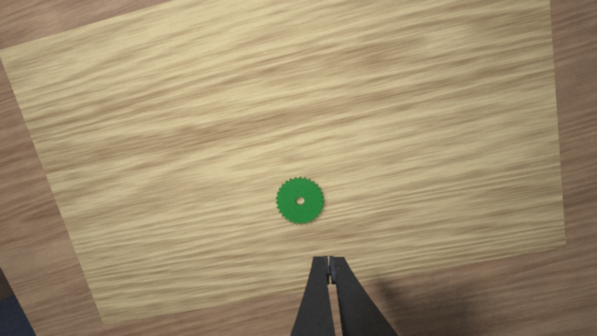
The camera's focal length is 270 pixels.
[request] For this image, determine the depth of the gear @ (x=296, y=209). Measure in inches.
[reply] 12.4 inches
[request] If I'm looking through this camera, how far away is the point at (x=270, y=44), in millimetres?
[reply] 292 millimetres
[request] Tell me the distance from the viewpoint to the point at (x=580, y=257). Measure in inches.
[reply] 12.4 inches
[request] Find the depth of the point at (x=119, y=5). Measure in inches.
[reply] 11.7 inches
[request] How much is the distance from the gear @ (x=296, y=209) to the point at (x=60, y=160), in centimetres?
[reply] 29.7 centimetres
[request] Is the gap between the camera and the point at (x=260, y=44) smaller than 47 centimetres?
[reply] yes
